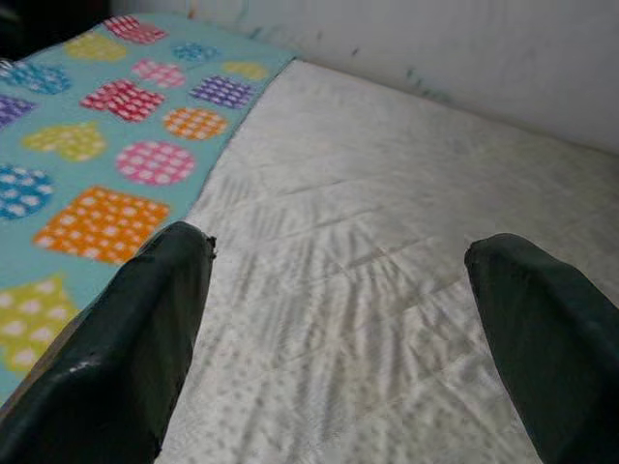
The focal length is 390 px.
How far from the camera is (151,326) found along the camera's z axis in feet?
0.210

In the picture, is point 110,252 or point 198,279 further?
point 110,252

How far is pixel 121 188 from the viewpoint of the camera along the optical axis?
24.65 inches

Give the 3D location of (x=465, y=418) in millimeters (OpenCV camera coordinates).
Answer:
(188, 225, 475)

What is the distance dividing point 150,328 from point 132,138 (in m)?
0.752

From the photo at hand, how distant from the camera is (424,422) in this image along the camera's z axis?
459mm

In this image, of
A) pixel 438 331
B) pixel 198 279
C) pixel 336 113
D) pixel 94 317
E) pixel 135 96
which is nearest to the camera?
pixel 94 317

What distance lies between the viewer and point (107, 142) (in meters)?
0.701

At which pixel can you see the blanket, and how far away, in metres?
(87, 145), 0.684 metres

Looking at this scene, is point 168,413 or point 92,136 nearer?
point 168,413

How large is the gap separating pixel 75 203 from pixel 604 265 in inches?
38.19

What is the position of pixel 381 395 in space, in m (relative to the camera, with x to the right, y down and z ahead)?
(0.086, 0.196, 0.470)

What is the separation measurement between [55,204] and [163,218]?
150 millimetres

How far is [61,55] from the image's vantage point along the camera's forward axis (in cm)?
87.3

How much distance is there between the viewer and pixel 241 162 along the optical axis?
75.3 centimetres

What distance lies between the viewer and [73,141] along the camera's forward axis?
68.1 cm

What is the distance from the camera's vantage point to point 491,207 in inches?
33.63

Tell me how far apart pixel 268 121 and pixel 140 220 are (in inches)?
16.46
